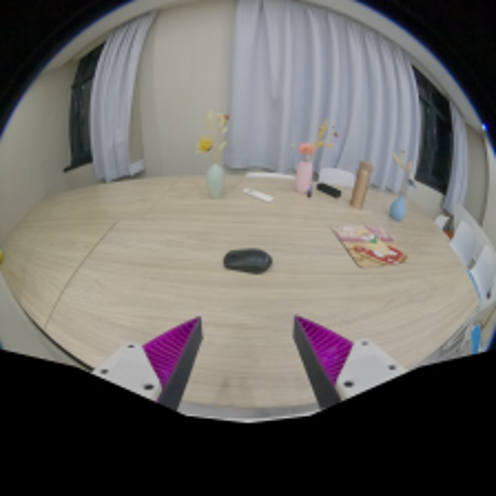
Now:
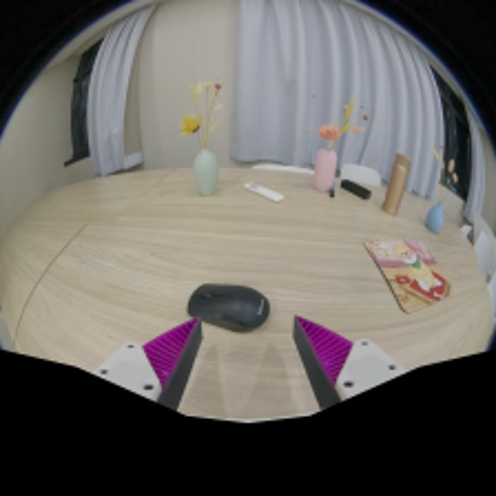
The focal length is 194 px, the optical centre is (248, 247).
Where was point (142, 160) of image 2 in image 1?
[144, 167]
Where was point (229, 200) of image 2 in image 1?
[233, 201]
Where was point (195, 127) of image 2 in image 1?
[209, 147]
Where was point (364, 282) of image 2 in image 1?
[330, 249]
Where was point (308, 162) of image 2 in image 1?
[291, 168]
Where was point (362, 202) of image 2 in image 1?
[333, 200]
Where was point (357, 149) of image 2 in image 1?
[334, 154]
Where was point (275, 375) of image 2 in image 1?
[280, 294]
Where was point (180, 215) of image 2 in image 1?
[200, 212]
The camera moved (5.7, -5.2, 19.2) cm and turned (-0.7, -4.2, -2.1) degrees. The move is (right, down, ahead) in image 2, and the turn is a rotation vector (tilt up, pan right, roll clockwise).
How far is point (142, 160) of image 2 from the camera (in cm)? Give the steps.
Match in image 1: (144, 167)
Lens distortion: too large to triangulate
Depth by eye ≈ 115.0 cm
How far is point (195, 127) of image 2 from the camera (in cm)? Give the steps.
Match in image 1: (209, 147)
Lens distortion: too large to triangulate
Depth by eye ≈ 42.3 cm
